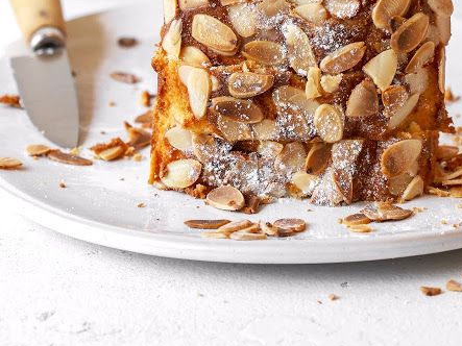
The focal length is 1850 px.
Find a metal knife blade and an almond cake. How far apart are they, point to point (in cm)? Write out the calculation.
Metal knife blade: at (49, 95), depth ~ 64.8 cm
Almond cake: at (294, 26), depth ~ 57.7 cm
Offset in the image plane ~ 8.9 cm
Depth offset = 64.8 - 57.7 = 7.1 cm
Straight-line distance = sqrt(offset in the image plane**2 + depth offset**2) = sqrt(8.9**2 + 7.1**2) = 11.4 cm
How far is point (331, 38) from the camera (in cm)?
57.6
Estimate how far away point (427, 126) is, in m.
0.596
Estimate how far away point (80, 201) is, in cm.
57.6
